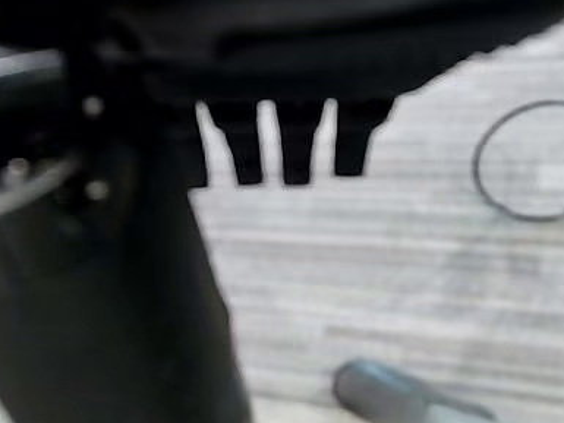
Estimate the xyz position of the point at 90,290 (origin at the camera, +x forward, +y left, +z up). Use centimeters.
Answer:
(6.4, 2.7, -1.1)

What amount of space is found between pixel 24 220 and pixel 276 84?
0.133 feet

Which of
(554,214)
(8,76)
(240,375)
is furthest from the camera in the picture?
(554,214)

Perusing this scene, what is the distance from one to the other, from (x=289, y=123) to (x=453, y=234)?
497mm

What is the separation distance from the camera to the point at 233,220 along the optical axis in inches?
26.13

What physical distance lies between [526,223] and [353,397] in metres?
0.30

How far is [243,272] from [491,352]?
1.101 feet

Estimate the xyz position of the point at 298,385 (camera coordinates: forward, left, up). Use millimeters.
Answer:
(596, -22, -228)

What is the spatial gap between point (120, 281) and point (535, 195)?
1.922 feet

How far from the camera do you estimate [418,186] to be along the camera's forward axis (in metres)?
0.58

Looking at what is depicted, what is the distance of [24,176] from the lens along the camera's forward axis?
59 mm

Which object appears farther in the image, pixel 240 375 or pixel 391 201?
pixel 391 201

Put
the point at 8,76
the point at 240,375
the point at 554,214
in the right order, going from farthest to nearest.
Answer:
1. the point at 554,214
2. the point at 240,375
3. the point at 8,76

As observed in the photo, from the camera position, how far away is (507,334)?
20.92 inches

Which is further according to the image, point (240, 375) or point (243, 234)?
point (243, 234)

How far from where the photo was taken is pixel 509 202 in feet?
1.80

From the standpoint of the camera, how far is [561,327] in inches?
20.33

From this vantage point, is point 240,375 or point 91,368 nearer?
point 91,368

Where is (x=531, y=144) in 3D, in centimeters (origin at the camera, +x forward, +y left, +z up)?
(55.0, -31.9, 8.7)

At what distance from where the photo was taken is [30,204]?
5.7 centimetres

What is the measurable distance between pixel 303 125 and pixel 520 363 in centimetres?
52.7

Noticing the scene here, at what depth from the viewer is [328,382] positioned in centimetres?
58.4

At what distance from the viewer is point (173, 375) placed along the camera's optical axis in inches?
3.11
